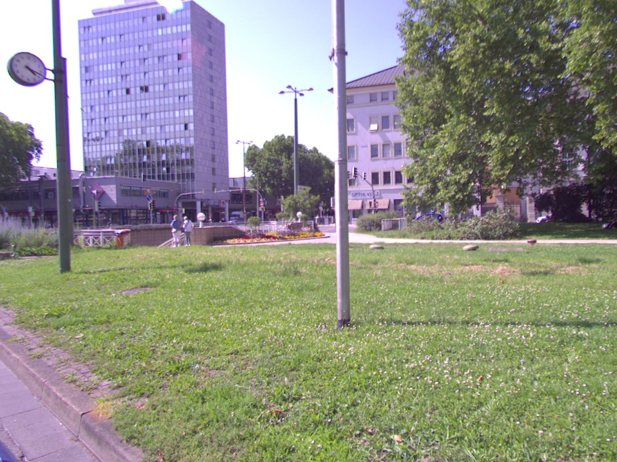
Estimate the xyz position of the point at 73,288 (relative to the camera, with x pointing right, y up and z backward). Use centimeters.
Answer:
(-451, -108, -931)

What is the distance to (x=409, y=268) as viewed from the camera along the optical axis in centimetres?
838

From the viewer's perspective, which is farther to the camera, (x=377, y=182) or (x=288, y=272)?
(x=377, y=182)

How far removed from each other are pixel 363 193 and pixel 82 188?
50.3 meters

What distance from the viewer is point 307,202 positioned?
40.5m

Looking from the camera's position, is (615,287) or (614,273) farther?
(614,273)

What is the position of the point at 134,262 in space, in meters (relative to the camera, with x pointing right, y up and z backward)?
(-4.42, -0.78, -12.15)

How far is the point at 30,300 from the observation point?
26.4 ft

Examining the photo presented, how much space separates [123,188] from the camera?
81299mm

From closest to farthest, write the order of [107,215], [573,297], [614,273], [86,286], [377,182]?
1. [573,297]
2. [614,273]
3. [86,286]
4. [377,182]
5. [107,215]

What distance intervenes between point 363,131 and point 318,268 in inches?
2160

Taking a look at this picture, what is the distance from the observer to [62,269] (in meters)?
12.2

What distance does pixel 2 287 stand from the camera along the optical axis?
32.1 feet

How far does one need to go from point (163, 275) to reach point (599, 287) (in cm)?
787

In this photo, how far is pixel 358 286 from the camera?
23.7 ft

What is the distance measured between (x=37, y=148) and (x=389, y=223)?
72.8m

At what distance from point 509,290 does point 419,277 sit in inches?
63.2

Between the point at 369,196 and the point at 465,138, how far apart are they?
37083 mm

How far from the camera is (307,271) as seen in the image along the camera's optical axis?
8479 mm

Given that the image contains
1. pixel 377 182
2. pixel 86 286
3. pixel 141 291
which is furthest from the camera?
pixel 377 182

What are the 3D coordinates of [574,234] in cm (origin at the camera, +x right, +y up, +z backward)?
(1424, -19, -2310)

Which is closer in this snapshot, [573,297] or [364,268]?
[573,297]

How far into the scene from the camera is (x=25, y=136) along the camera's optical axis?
258 ft
